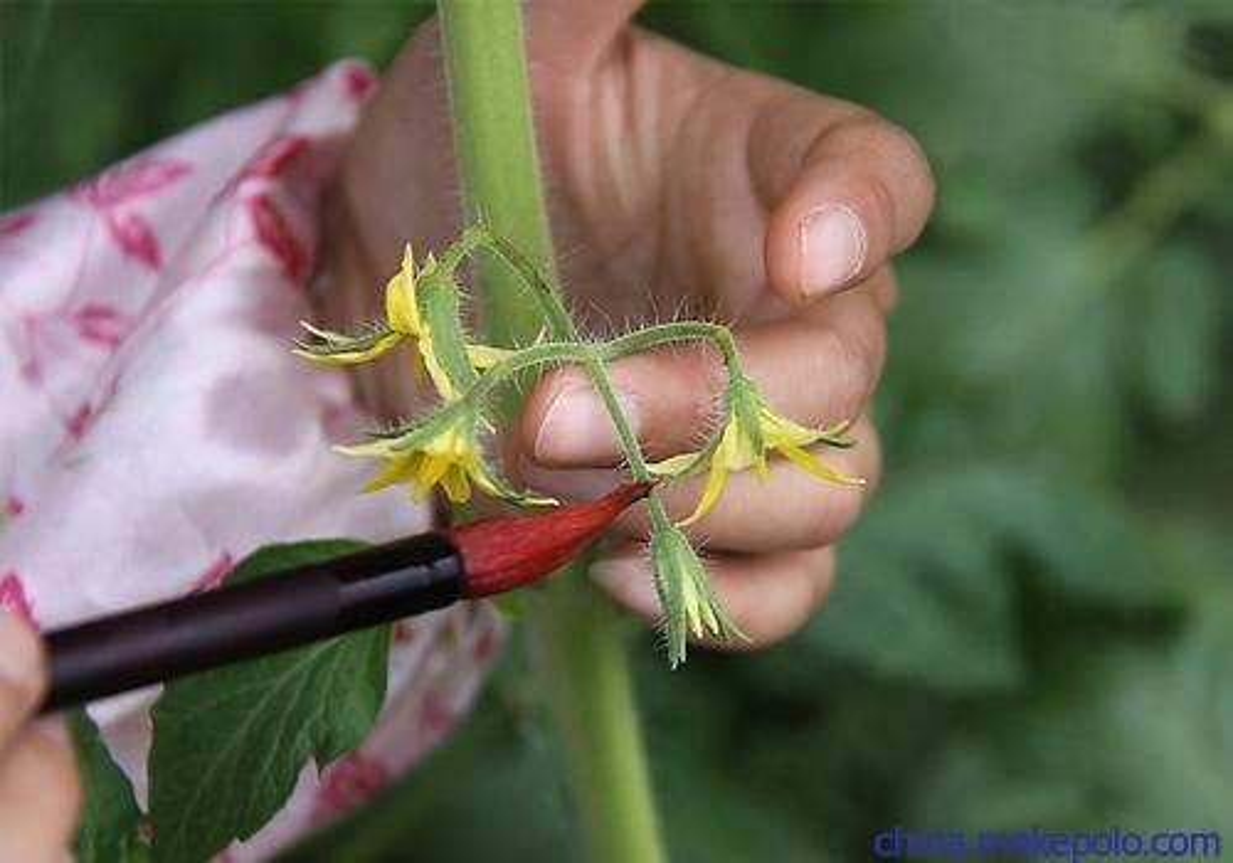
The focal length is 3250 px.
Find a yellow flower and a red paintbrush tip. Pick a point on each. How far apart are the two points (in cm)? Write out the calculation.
Yellow flower: pixel (398, 331), depth ≈ 40.1 cm
Red paintbrush tip: pixel (533, 541), depth ≈ 36.9 cm
Offset in the image plane ≈ 3.0 cm
Depth offset = 40.1 - 36.9 = 3.2 cm
Straight-line distance = √(offset in the image plane² + depth offset²) = √(3.0² + 3.2²) = 4.4 cm
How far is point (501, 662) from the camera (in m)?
0.60
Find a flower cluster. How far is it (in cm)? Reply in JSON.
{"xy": [499, 366], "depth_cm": 39.4}
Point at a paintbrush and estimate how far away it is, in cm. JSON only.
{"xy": [316, 602], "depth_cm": 36.0}
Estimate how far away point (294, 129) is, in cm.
56.7
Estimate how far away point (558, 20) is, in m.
0.53
